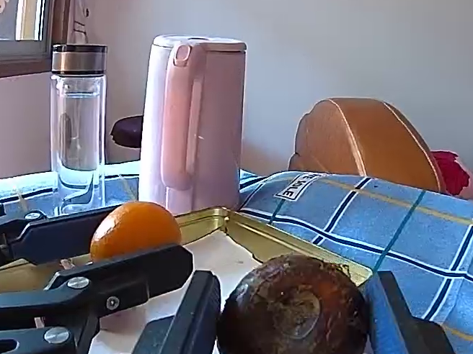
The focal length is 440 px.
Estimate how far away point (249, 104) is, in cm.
259.9
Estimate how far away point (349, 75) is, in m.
2.572
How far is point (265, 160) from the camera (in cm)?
268.2
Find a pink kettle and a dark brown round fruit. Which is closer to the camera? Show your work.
Pink kettle: pixel (194, 103), depth ~ 48.0 cm
Dark brown round fruit: pixel (293, 324), depth ~ 10.7 cm
Compare the depths: 10.7 < 48.0
Closer to the camera: dark brown round fruit
